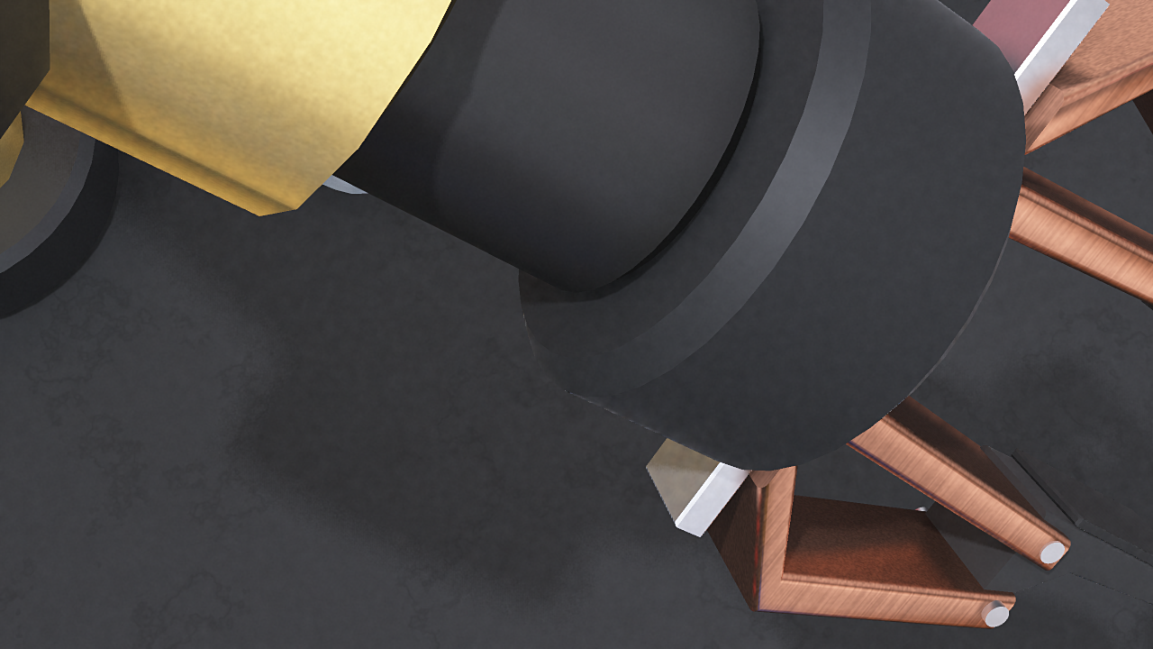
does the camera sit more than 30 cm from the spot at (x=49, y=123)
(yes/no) Yes.
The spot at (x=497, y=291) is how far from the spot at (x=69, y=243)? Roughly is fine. About 15 cm.
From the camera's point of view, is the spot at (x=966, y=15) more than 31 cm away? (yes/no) Yes.
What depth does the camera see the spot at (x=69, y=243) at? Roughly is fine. I'd estimate 50 cm.
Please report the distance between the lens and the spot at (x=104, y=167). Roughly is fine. I'd say 51 cm.
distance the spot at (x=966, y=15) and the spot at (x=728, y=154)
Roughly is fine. My estimate is 41 cm.
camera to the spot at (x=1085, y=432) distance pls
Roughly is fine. Looks like 49 cm.
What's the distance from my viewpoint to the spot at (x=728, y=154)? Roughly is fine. 18 cm.
